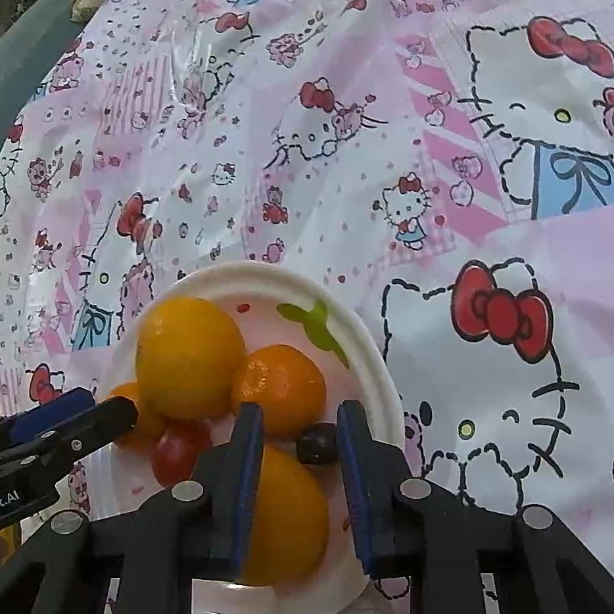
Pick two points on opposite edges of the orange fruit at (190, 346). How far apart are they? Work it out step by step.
Actual span ≈ 6.0 cm
Opposite edges: (182, 419), (197, 298)
Span in pixels = √((197 - 182)² + (419 - 298)²) = 122 px
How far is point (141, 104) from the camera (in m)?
0.36
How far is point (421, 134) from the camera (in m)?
0.19
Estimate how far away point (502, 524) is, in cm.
6.6
